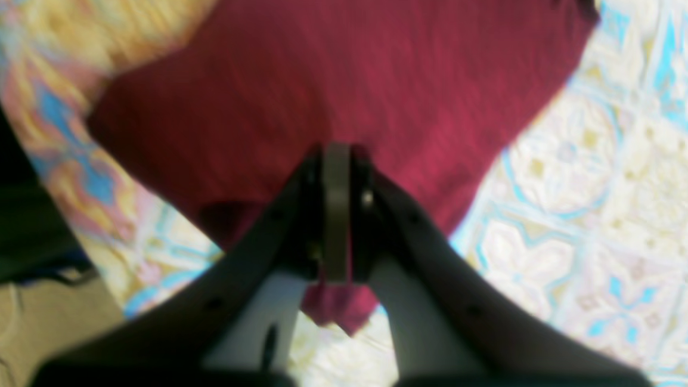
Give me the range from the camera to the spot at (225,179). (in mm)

It's roughly 183 mm from the lens.

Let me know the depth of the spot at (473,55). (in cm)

The spot at (473,55) sits about 19.9 cm away.

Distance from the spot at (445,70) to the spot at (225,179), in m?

Around 0.145 m.

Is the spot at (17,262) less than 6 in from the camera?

No.

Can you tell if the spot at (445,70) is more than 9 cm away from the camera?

Yes.

